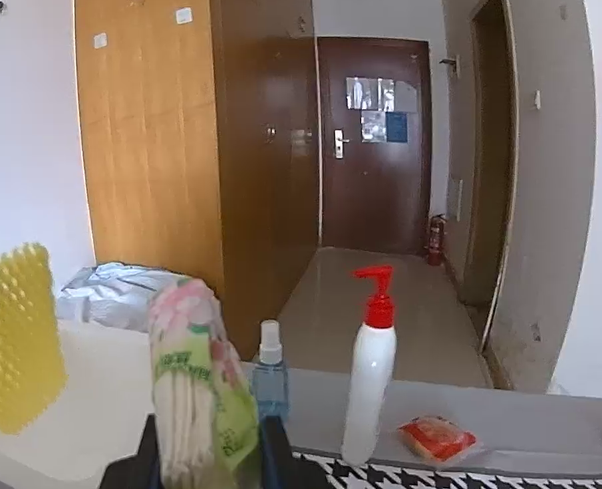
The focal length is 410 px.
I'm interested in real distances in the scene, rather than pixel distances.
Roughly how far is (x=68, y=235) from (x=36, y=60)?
71.4 centimetres

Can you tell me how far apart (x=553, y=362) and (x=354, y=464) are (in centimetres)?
124.3

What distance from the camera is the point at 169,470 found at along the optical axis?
78mm

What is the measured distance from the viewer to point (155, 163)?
4.694ft

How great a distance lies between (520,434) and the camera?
1.358 ft

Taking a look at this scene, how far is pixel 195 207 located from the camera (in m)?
1.448

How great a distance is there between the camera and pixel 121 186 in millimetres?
1478

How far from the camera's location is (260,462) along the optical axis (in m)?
0.100

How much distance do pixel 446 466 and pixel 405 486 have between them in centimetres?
6.0

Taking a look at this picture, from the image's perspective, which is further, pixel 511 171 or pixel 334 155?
pixel 334 155

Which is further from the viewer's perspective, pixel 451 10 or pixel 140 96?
pixel 451 10

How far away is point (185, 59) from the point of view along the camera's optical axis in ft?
4.290

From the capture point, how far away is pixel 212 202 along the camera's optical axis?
1432 millimetres

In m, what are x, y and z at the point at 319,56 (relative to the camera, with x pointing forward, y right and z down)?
(3.567, 0.250, -1.777)

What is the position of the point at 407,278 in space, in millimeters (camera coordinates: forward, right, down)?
(3251, 873, 248)

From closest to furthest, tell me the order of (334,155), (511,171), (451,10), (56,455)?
(56,455) < (511,171) < (451,10) < (334,155)

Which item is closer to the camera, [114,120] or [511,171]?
[114,120]

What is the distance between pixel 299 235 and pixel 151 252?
4.989ft

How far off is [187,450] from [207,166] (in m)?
1.392

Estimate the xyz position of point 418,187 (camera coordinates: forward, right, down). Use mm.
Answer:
(3716, 1107, -559)

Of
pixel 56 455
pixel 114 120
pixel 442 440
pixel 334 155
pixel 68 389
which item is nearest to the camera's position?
pixel 56 455

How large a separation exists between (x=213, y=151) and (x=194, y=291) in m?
1.332

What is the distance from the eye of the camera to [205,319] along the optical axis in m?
0.111
